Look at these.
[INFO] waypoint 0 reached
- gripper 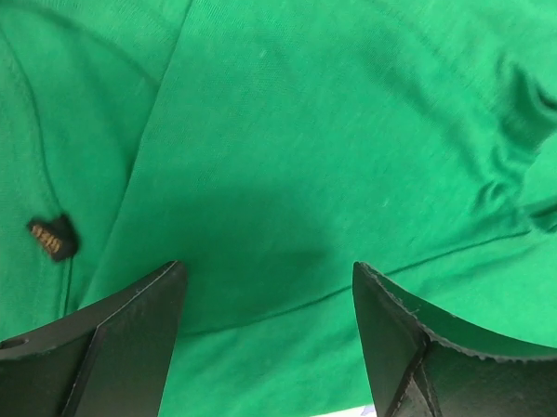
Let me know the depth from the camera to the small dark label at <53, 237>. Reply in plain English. Estimated at 5.2 inches.
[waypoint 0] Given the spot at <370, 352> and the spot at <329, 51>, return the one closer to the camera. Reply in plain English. The nearer one is the spot at <370, 352>.
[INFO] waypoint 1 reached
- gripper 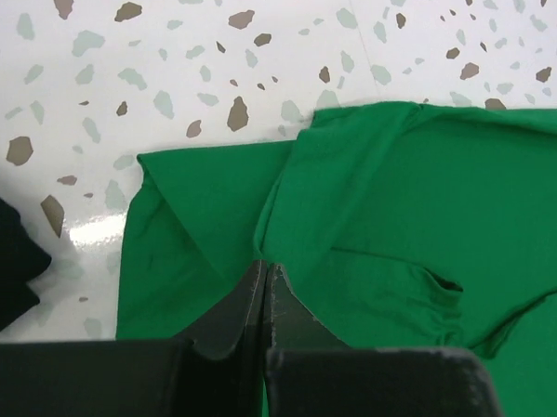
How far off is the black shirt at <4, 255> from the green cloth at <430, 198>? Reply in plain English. Roughly 11.1 inches in a straight line.
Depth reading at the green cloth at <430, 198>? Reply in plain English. Estimated at 11.1 inches.
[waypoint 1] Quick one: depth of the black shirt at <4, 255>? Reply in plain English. Depth: 7.5 inches.
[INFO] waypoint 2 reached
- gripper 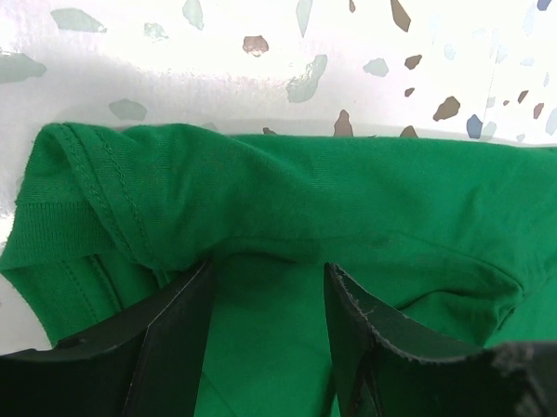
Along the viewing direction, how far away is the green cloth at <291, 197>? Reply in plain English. It's 5.6 inches away.
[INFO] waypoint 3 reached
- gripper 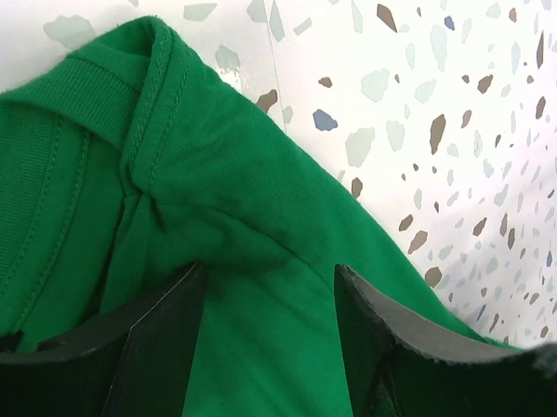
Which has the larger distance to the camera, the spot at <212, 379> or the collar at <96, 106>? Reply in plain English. Farther: the spot at <212, 379>
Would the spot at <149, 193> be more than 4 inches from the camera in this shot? Yes
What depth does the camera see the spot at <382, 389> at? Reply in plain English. The camera is 3.1 inches from the spot at <382, 389>.
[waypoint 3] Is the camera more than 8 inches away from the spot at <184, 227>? No
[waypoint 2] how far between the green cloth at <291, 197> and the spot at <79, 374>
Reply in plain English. They're about 4.0 inches apart.
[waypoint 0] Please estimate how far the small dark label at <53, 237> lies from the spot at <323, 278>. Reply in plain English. Roughly 4.4 inches in a straight line.
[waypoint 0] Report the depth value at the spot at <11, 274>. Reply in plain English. 5.3 inches from the camera.
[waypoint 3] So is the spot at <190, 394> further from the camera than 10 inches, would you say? No
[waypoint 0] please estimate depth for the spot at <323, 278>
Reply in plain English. About 6.6 inches from the camera.
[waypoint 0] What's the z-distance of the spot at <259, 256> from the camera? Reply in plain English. It's about 6.2 inches away.
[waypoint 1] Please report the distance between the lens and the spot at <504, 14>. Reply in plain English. Its depth is about 12.1 inches.
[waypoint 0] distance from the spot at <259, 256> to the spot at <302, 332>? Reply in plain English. My estimate is 1.8 inches.
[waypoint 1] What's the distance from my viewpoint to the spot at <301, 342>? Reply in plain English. I'd say 2.9 inches.
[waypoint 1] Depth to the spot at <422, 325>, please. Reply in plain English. It's roughly 10.7 inches from the lens.
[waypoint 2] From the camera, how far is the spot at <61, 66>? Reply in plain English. Approximately 4.4 inches.
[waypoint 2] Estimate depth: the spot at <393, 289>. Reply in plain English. Maybe 7.6 inches.
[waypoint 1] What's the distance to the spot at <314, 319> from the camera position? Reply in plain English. Close to 3.5 inches.
